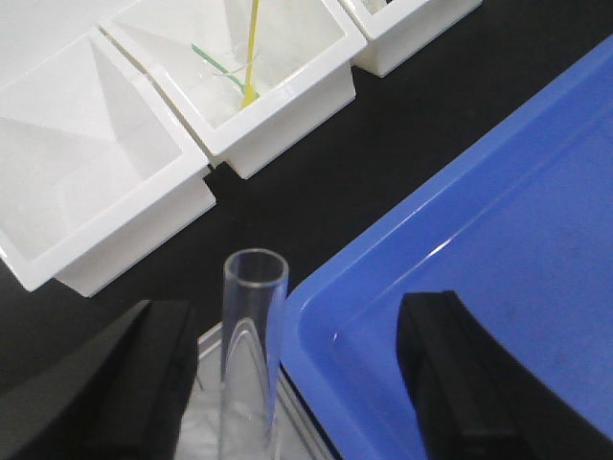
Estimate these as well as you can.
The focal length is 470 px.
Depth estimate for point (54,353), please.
about 0.354 metres

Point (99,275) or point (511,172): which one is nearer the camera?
point (511,172)

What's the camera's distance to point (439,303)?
about 0.113 metres

